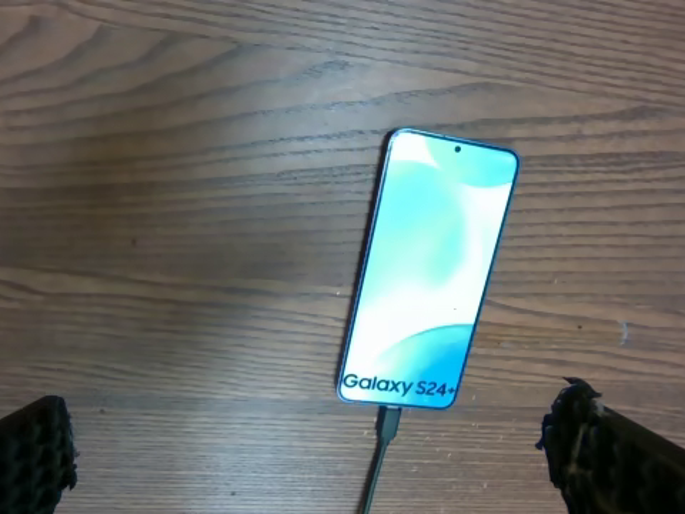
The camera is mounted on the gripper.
<question>In the actual world, the point at (627, 343) is how far from the point at (69, 170) (inches)? Leave out the unit.</question>
<answer>13.8</answer>
<question>Next: the point at (69, 170) or the point at (368, 321), which is closer to the camera?</question>
<answer>point at (69, 170)</answer>
<question>What's the distance from my viewpoint to the point at (428, 114) (inches)? Leave out the unit.</question>
<answer>9.9</answer>
<question>hey which is further back, the point at (627, 343) or the point at (9, 477)</question>
<answer>point at (627, 343)</answer>
